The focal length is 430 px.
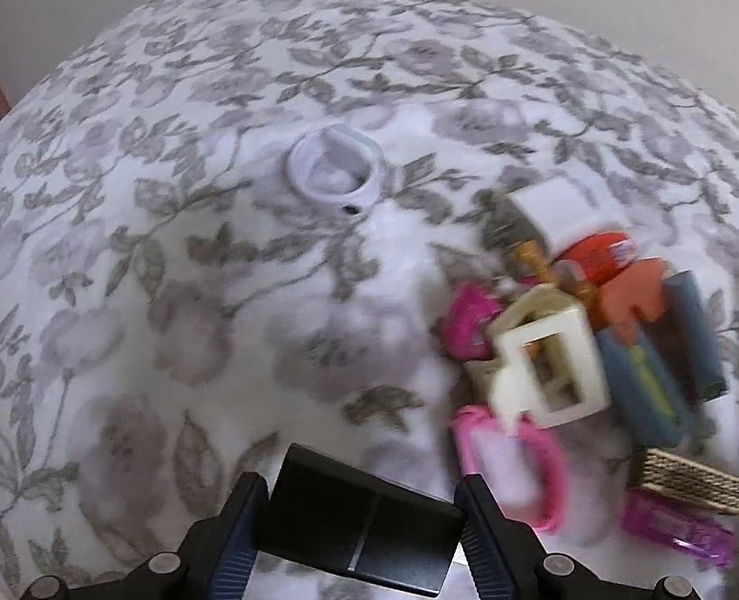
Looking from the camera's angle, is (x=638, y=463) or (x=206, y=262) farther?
(x=206, y=262)

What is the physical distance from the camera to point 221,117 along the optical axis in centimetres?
29.2

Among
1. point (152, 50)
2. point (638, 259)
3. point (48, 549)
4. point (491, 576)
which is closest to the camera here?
point (491, 576)

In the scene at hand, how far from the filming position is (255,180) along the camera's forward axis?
0.827ft

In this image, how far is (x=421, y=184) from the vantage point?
0.246 meters

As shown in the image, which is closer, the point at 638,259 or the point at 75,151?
the point at 638,259

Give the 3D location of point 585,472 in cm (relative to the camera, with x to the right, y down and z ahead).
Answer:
(10.1, 7.5, 16.6)

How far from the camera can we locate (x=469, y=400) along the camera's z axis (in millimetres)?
184

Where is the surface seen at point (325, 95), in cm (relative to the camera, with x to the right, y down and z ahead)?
(-3.2, -15.8, 29.8)

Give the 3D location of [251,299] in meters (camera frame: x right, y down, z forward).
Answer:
(-0.059, -0.001, 0.211)

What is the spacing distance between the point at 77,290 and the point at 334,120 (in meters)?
0.197

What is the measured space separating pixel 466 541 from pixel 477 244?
163 millimetres

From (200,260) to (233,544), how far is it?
0.180 meters

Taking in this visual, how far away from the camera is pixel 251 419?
18.1 centimetres

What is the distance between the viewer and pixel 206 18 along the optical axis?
410 millimetres

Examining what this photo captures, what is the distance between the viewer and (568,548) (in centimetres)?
14.9

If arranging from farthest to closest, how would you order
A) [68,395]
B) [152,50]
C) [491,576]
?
[152,50], [68,395], [491,576]

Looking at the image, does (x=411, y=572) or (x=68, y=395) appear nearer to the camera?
(x=411, y=572)

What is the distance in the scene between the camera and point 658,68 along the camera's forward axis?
1.163ft

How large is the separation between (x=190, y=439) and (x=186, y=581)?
0.414ft

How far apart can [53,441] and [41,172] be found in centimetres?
25.8

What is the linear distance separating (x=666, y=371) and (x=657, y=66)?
410 millimetres

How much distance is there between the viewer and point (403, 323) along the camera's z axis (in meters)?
0.203
